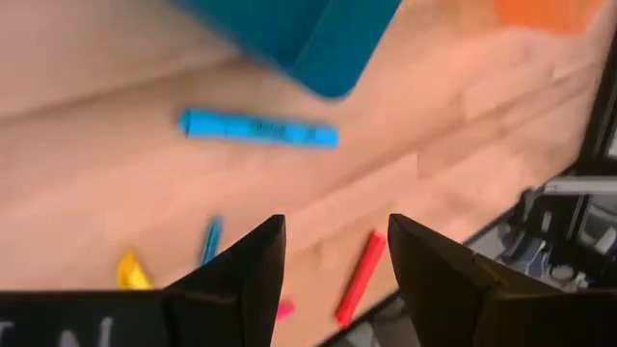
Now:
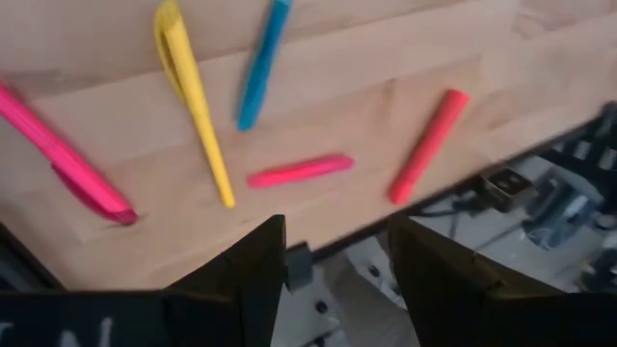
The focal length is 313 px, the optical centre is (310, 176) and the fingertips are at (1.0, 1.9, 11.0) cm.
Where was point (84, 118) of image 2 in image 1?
out of view
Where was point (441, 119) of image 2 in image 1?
[368, 255]
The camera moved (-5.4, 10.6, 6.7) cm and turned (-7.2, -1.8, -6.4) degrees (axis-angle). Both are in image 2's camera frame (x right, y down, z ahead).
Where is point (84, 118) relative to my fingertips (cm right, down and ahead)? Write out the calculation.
In image 1: out of view, so can't triangulate
Depth by eye ≈ 17.6 cm
Right of the camera ≈ -12.9 cm
Down from the camera ≈ -3.3 cm
From the fingertips = (right, down, depth) − fingertips = (-12.9, -3.3, 17.6) − (1.0, 1.9, 11.0) = (-13.9, -5.2, 6.6) cm
Between the fingers? no
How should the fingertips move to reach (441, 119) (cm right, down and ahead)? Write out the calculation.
In image 1: (368, 255)
Lens distortion: small
With the camera's turn undone = (368, 255) rotated by (7.2, 1.8, 6.4) degrees = (370, 221)
Parallax in y = 221 − 119 = 102 px
Pixels from centre = 221 − 176 = 45 px
Depth = (focal length × move down − pixels from centre × move ahead) / parallax = (313 × 10.6 − 45 × 6.7) / 102 = (3317.8 − 301.5) / 102 = 3016.3 / 102 = 29.6 cm
Right of the camera = (x − centre x) × depth / focal length = (441 − 310) × 29.6 / 313 = 12.4 cm
Down from the camera = (y − centre y) × depth / focal length = (119 − 176) × 29.6 / 313 = -5.4 cm
From the fingertips = (right, down, depth) − fingertips = (12.4, -5.4, 29.6) − (1.0, 1.9, 11.0) = (11.4, -7.3, 18.6) cm
Between the fingers? no
